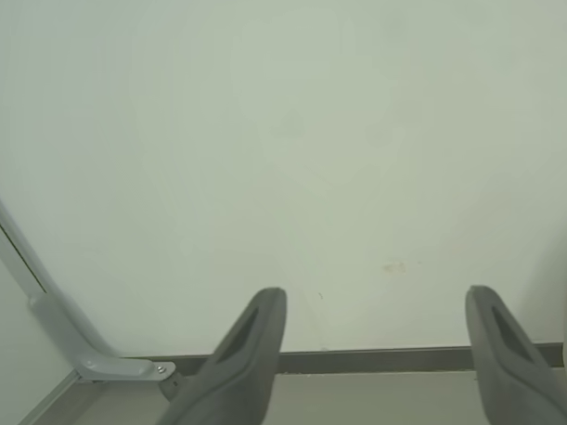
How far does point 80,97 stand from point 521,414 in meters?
0.74

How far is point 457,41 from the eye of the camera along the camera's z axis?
490mm

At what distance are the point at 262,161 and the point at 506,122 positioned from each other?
31.9 cm

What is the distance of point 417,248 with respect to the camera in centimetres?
61.7

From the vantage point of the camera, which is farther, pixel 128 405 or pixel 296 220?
pixel 128 405

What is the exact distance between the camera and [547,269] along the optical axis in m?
0.55

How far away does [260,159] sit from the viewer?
65.1 cm

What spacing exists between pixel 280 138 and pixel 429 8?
23.7 centimetres

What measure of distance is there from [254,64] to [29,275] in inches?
23.32

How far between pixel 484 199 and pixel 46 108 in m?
0.62

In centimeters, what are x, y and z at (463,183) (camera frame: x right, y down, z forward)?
(22.3, -4.1, 55.0)

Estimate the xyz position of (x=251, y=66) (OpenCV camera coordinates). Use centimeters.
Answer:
(-3.3, -17.3, 59.8)

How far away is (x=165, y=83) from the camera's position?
655mm

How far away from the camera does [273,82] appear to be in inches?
23.49

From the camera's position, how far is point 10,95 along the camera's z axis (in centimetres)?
75.9

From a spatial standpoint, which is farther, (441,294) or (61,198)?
(61,198)

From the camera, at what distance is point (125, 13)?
633 millimetres

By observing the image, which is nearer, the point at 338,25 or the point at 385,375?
the point at 338,25

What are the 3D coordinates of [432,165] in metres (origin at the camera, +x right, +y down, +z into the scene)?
(0.184, -0.062, 0.558)

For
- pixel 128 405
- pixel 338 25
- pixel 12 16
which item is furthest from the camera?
pixel 128 405

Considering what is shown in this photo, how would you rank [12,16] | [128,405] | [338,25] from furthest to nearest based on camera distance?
[128,405] > [12,16] > [338,25]

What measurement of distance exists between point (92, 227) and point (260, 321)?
789 mm

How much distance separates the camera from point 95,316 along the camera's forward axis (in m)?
0.94
